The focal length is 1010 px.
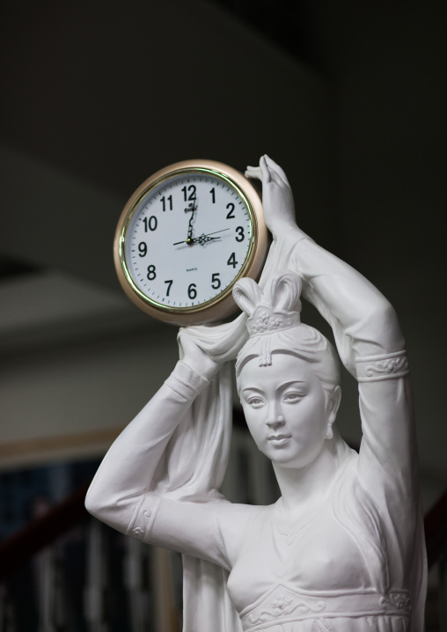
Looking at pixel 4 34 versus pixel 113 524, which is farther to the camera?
pixel 4 34

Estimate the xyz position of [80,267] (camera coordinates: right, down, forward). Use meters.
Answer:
(-0.90, -0.31, 6.38)

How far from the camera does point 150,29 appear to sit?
240 inches

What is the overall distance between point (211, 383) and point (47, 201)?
312 centimetres

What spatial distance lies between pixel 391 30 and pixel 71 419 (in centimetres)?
357

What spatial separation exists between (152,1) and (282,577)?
4283 millimetres

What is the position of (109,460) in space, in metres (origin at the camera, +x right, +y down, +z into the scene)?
(-0.34, 0.43, 3.02)

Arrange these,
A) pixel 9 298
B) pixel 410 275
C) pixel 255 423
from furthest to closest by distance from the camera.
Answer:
pixel 9 298
pixel 410 275
pixel 255 423

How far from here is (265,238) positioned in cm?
301

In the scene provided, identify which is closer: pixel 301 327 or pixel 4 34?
pixel 301 327

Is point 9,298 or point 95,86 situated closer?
point 95,86

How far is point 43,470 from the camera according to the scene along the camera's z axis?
7.29 m

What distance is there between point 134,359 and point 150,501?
4282 millimetres

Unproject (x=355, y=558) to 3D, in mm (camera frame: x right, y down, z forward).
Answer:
(346, 634, 2645)

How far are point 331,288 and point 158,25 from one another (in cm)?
380

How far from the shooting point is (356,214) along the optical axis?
700cm

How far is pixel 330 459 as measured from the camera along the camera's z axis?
2861mm

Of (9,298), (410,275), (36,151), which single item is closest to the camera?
(36,151)

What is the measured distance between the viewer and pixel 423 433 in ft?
21.1

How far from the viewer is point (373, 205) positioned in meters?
6.94

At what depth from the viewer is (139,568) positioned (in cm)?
464

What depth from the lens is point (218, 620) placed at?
3031 mm

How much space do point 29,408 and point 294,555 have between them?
5.03m
